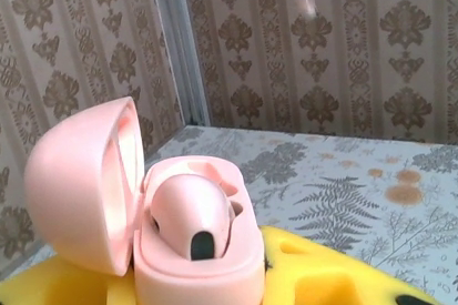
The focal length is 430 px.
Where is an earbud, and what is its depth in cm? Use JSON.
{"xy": [192, 211], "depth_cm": 6.2}
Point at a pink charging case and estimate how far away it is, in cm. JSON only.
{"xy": [89, 186], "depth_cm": 5.9}
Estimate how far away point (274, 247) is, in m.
0.075
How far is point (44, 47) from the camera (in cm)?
60.4
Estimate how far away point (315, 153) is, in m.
0.642
